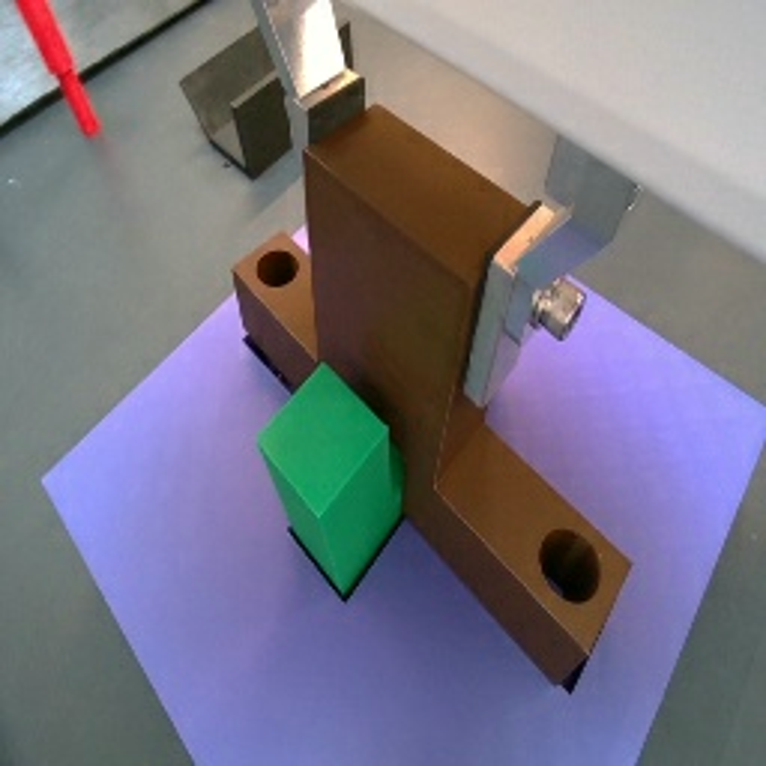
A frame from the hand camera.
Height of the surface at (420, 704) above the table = 2.1 in.
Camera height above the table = 9.2 in.
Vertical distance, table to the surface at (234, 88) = 0.7 in.
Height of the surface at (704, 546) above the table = 2.1 in.
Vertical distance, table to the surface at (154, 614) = 2.1 in.
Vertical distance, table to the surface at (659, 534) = 2.1 in.
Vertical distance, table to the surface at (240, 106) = 1.9 in.
